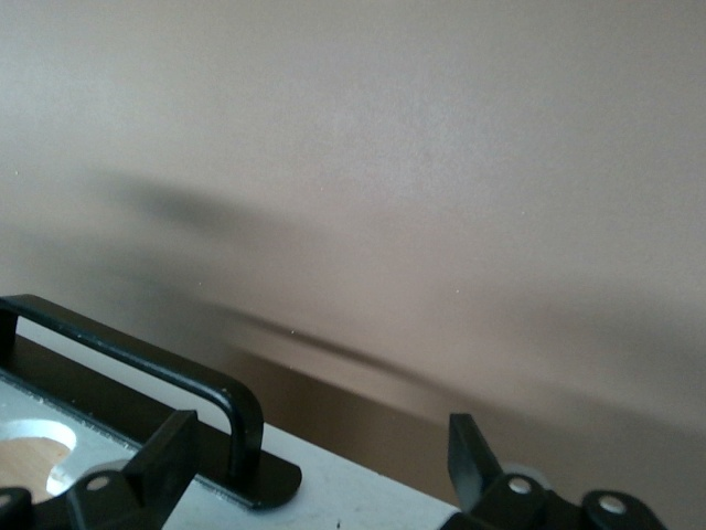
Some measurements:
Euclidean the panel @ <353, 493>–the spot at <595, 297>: 17cm
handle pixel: <132, 353>
